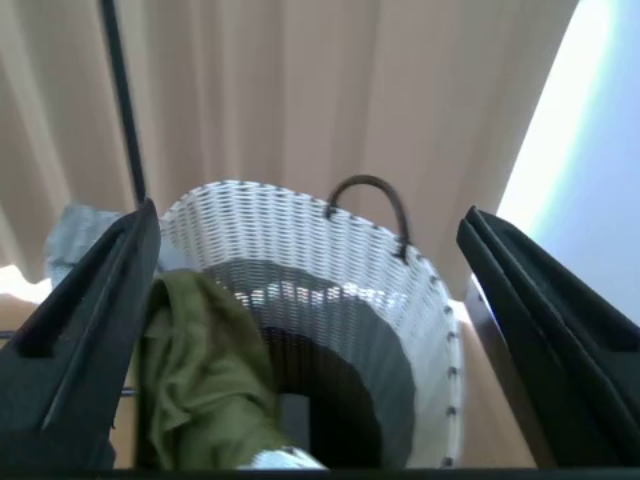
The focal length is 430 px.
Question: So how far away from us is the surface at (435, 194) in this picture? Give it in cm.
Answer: about 103.8 cm

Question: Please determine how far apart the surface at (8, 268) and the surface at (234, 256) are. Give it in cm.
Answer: about 68.6 cm

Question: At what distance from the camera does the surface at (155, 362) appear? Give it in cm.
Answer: about 36.2 cm

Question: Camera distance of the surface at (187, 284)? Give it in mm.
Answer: about 354 mm

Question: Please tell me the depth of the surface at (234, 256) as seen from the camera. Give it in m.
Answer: about 0.741 m

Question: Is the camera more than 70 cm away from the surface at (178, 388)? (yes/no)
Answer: no

